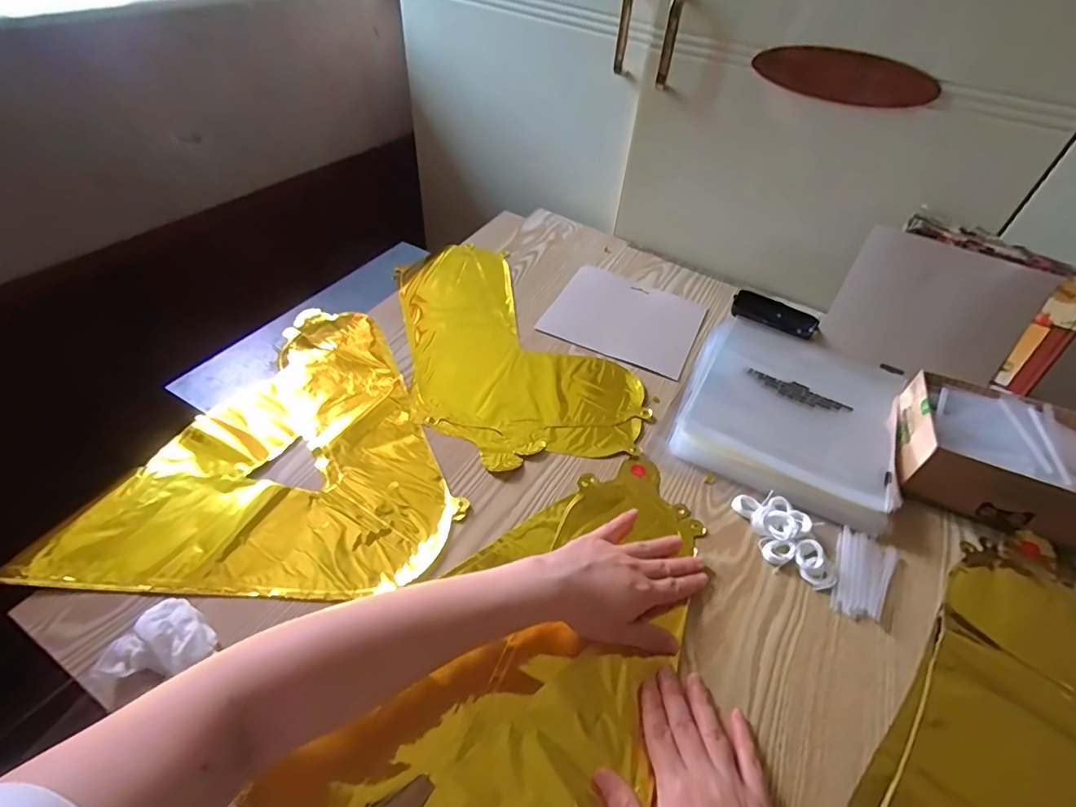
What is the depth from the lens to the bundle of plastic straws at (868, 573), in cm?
45.0
